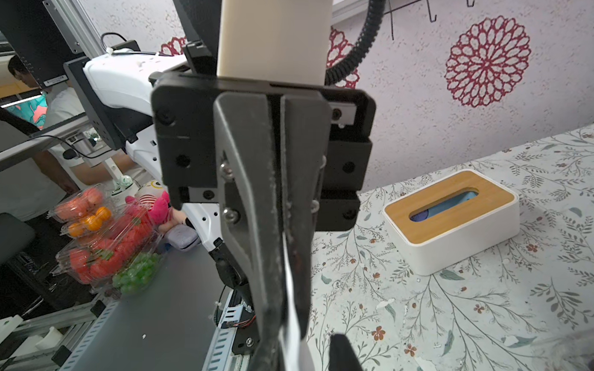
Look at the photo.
Q: I want to know how far pixel x=299, y=159 is from the white sticker sheet at x=298, y=364. Reply in plain English.
A: Measured in 3D, the distance from pixel x=299, y=159 to the white sticker sheet at x=298, y=364 is 5.7 centimeters.
Q: I'd like the distance from the camera to the wooden lid at x=452, y=212. Reply in plain English.
A: The camera sees the wooden lid at x=452, y=212 at a depth of 44.1 centimeters.
Q: Give me the range from the camera to pixel x=535, y=292. Reply in plain English.
A: Seen from the camera, pixel x=535, y=292 lies at a depth of 35.6 centimeters.
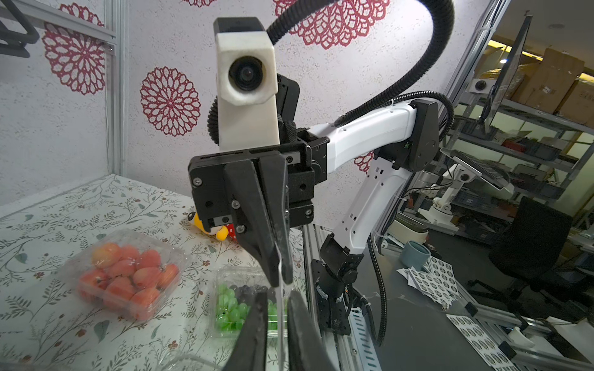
Q: I want to know how far the green-and-black grape box at x=231, y=308 is from the strawberry box at x=125, y=276. Reply in plain English.
A: Measured in 3D, the distance from the green-and-black grape box at x=231, y=308 to the strawberry box at x=125, y=276 is 19.2 centimeters.
Q: I'd like the distance from the camera to the green-and-black grape box at x=231, y=308. Reply in plain English.
A: The camera sees the green-and-black grape box at x=231, y=308 at a depth of 37.0 centimeters.
Q: Give me the range from the camera to the strawberry box at x=125, y=276. Reply in plain English.
A: Seen from the camera, the strawberry box at x=125, y=276 lies at a depth of 36.5 centimeters.
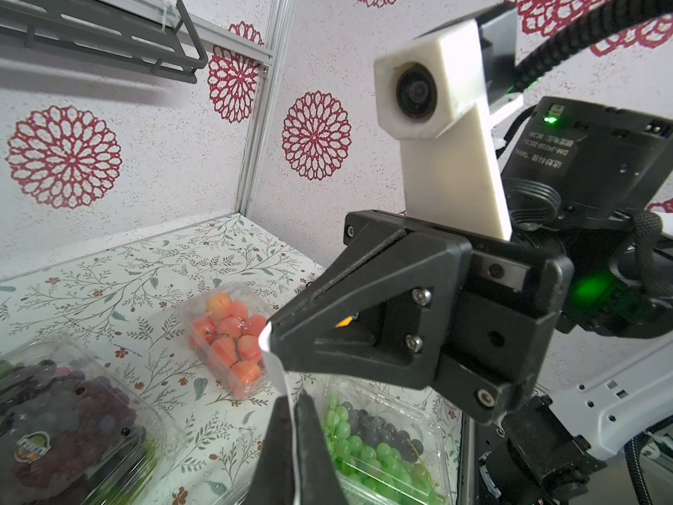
Q: I want to know how far pixel x=149, y=166 is from the strawberry box at x=229, y=341. Reply in plain English.
A: Measured in 3D, the distance from pixel x=149, y=166 to the strawberry box at x=229, y=341 is 41.5 centimeters.
Q: I'd like the distance from the camera to pixel x=377, y=232. Reply in plain English.
A: The camera sees pixel x=377, y=232 at a depth of 12.5 centimeters.
Q: Give me the range from the camera to pixel x=632, y=453. Reply in plain English.
A: Seen from the camera, pixel x=632, y=453 lies at a depth of 34.1 centimeters.
